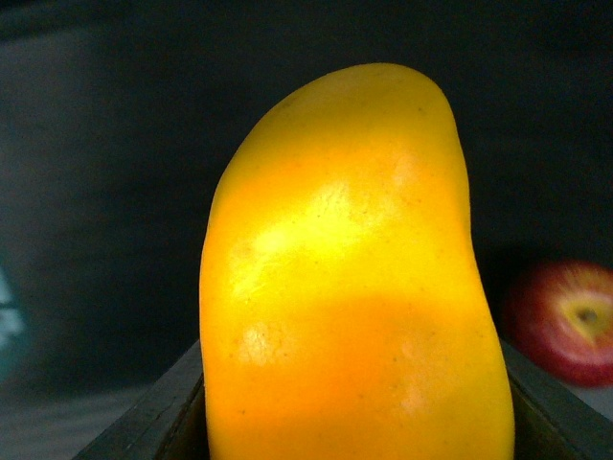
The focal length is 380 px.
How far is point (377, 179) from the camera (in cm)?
6.5
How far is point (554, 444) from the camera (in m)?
0.063
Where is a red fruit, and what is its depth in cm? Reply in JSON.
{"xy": [564, 320], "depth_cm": 20.9}
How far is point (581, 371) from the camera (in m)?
0.204
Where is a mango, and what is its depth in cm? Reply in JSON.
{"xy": [346, 277], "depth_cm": 6.3}
